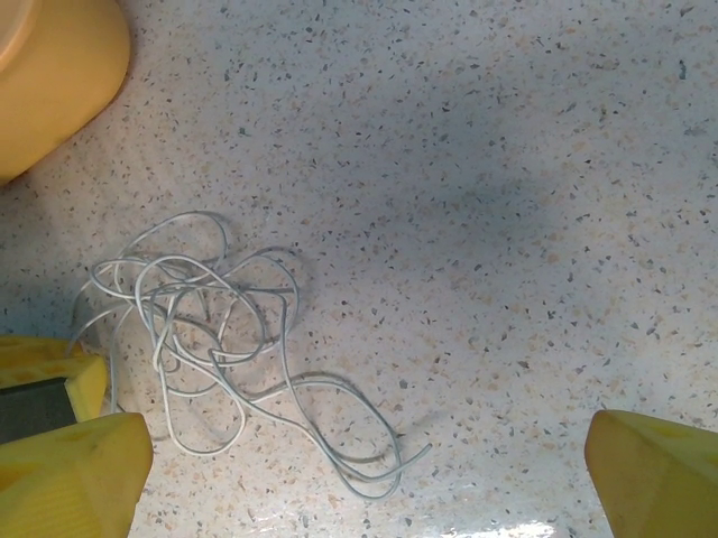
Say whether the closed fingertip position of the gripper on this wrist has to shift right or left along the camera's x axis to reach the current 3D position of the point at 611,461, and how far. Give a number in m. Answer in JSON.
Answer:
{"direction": "right", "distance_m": 0.048}

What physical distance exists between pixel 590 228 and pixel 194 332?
0.185 metres

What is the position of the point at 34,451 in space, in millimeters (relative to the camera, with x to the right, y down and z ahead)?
(-55, 30, 73)

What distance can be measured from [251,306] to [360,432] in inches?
2.99

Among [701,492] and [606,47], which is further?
[606,47]

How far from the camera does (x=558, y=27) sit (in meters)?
0.184

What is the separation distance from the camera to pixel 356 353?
195mm

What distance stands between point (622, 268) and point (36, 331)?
0.292m

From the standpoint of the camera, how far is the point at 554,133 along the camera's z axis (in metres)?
0.181

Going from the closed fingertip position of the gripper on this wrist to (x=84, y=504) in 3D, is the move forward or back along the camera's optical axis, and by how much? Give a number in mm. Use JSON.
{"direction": "back", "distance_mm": 19}

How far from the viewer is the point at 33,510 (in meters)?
0.063

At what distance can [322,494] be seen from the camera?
0.194 metres

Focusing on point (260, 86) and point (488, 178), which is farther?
point (260, 86)

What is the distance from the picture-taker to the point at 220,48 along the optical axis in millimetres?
224

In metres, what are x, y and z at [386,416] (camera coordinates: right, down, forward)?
(0.011, 0.062, 0.190)

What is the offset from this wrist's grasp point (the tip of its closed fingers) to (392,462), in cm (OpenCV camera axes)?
(1.2, 4.6, 9.5)

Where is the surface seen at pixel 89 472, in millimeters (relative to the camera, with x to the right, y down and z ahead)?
(-47, 34, 75)

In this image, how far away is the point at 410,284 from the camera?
19.2 centimetres

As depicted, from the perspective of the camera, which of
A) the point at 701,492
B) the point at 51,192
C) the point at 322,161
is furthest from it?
the point at 51,192

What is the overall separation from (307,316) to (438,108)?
0.110 m

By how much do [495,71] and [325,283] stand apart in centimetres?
11.9

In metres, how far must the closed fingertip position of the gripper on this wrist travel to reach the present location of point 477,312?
0.104

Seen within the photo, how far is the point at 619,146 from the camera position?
0.573 ft

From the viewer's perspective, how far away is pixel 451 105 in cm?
19.3

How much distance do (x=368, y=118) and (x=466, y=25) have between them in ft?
0.193

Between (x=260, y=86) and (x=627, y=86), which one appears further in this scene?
(x=260, y=86)

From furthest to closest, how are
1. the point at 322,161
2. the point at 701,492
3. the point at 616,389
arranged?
the point at 322,161, the point at 616,389, the point at 701,492
